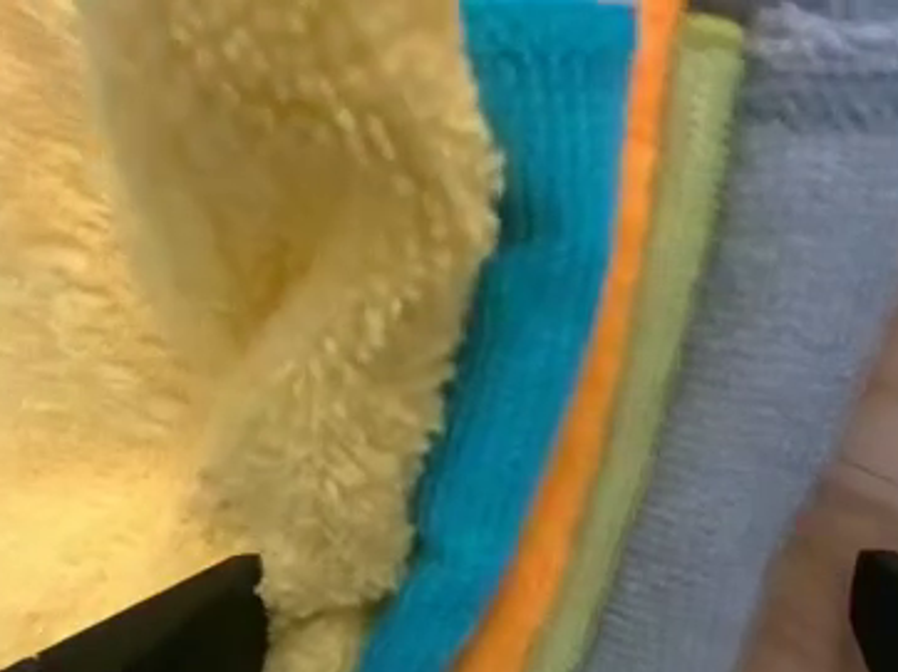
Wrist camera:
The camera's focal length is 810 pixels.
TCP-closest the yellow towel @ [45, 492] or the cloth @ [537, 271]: The cloth.
